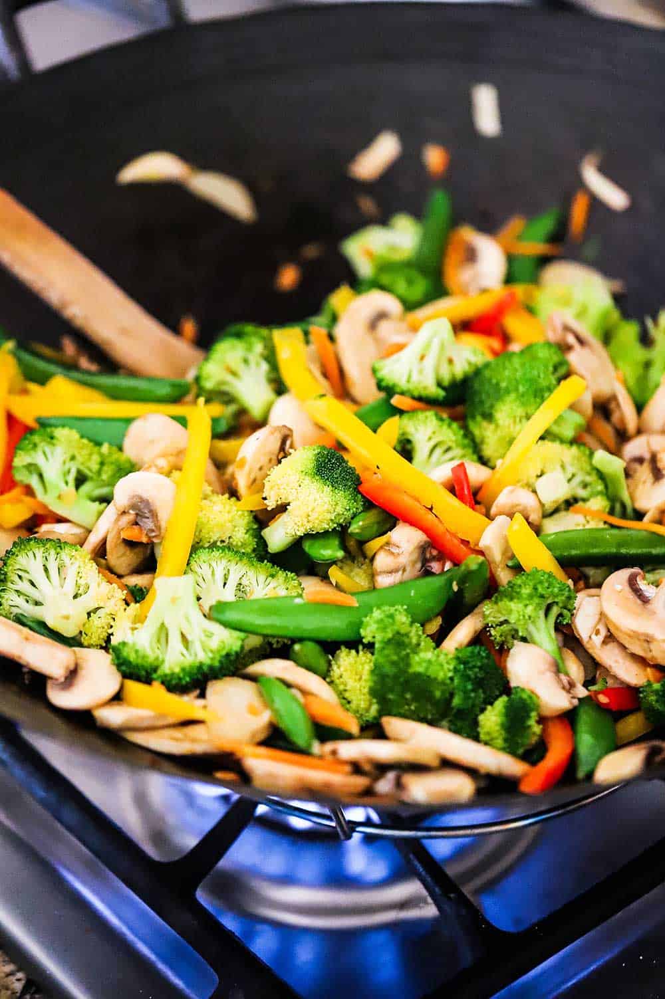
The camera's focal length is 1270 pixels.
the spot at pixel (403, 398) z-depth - 39 cm
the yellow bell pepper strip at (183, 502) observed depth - 36 cm
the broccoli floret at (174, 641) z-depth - 33 cm
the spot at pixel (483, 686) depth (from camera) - 33 cm
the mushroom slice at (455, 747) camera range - 31 cm
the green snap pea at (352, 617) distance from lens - 34 cm
